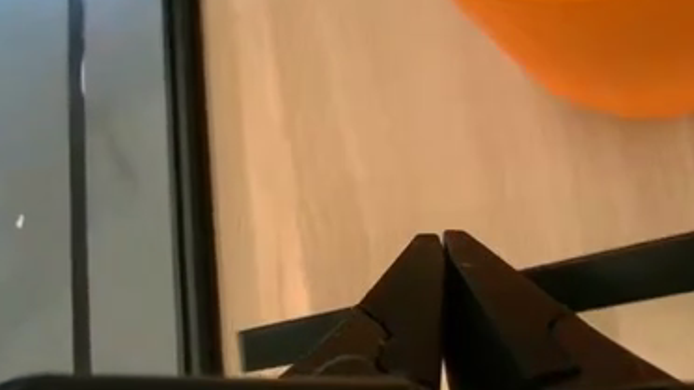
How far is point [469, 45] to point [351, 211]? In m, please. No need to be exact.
Around 0.06 metres.

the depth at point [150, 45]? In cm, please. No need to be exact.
Depth: 177 centimetres.

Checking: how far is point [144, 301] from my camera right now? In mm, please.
Roughly 1663 millimetres.

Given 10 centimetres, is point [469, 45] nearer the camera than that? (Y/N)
N

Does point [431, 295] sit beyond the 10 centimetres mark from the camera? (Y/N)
N

